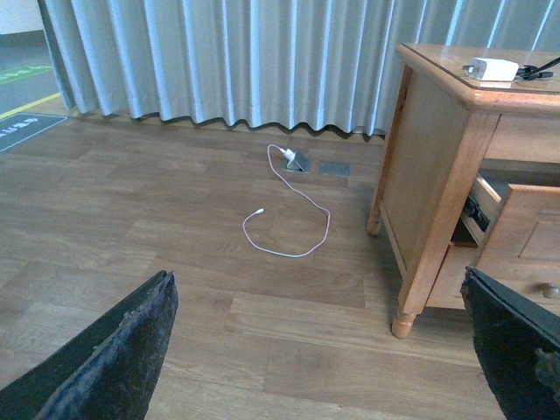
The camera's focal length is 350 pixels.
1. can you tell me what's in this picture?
a white cable with a plug lies on a wood-look floor next to a wooden cabinet with a partly open drawer, with a pale curtain behind and two dark gripper fingers in front.
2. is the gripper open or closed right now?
it's open, with a wide gap between the two dark fingers.
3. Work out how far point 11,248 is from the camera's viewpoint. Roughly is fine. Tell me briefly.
Looking through the camera, point 11,248 is about 93 centimetres away.
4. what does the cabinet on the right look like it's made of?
brown wood
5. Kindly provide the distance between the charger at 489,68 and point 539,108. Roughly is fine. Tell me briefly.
Measured in 3D, the distance from the charger at 489,68 to point 539,108 is 8 centimetres.
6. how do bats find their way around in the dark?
most of them use echolocation, making sounds and listening for the echoes.
